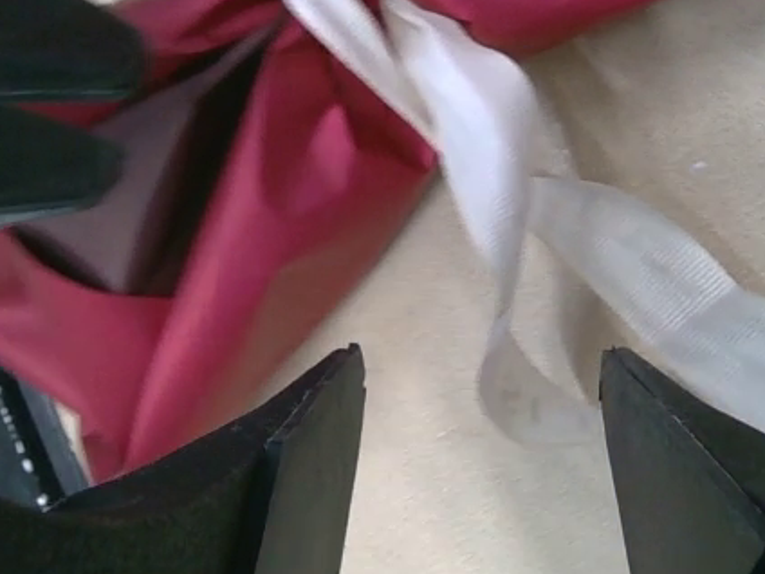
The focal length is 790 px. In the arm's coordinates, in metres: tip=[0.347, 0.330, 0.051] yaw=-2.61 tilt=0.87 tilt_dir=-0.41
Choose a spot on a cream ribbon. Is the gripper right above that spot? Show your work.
Cream ribbon: pixel (726, 340)
Where the gripper would land: (583, 320)
Gap right in the picture ~ 0.034 m
Gap up in the picture ~ 0.002 m
Picture right, in the arm's axes = (cos(yaw), sin(yaw)) = (cos(-2.61), sin(-2.61)) = (-0.862, -0.507)
Picture up, in the arm's axes = (-sin(yaw), cos(yaw)) = (0.507, -0.862)
Move = gap right * picture right + gap up * picture up = 0.034 * (-0.862, -0.507) + 0.002 * (0.507, -0.862) = (-0.028, -0.019) m
New position = tip + move = (0.347, 0.330) + (-0.028, -0.019) = (0.319, 0.311) m
Distance to move = sqrt((-0.028)**2 + (-0.019)**2) = 0.034 m
Lined up (within 0.02 m)? 0.034 >= 0.02, so no
